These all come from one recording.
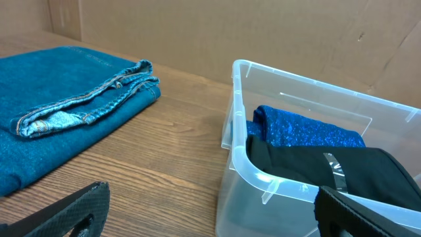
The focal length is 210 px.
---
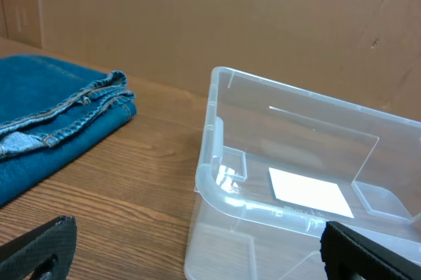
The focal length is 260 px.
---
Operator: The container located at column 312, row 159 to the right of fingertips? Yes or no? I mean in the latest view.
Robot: Yes
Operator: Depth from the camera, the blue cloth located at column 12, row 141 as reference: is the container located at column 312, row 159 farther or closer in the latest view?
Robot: Farther
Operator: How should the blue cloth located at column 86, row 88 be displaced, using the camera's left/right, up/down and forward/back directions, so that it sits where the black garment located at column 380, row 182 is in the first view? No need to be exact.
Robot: Right 41 cm, down 13 cm, back 9 cm
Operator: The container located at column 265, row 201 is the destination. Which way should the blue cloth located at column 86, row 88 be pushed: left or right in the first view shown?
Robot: Right
